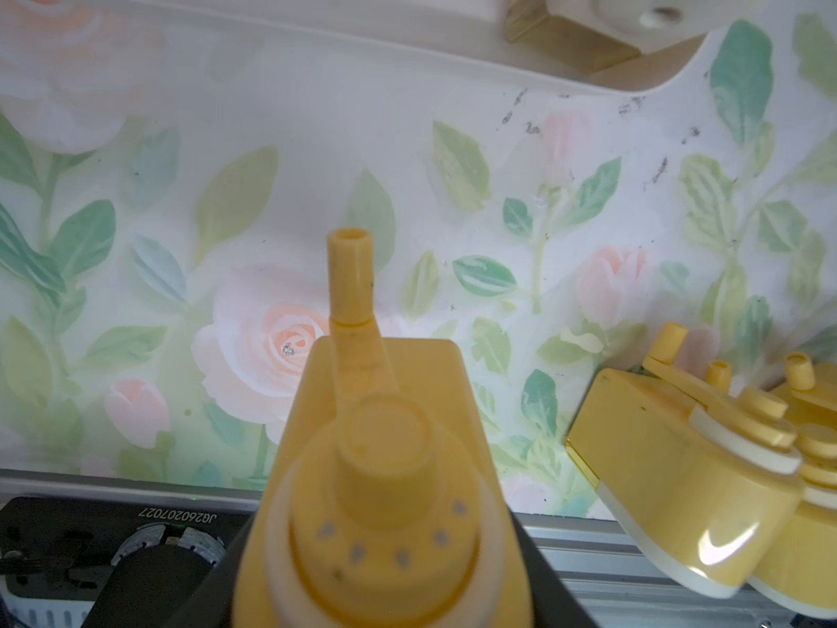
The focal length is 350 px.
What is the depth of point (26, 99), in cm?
15.2
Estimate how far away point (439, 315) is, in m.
0.198
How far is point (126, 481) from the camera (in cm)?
22.5
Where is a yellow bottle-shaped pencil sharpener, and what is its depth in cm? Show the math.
Location: (689, 461)
Edge pixels: (629, 534), (731, 397)
Apparent span = √((731 - 629)² + (534 - 397)²) = 171 px
Real span ≈ 7.6 cm
Depth = focal length · real span / apparent span = 350 · 7.6 / 171 = 15.6 cm
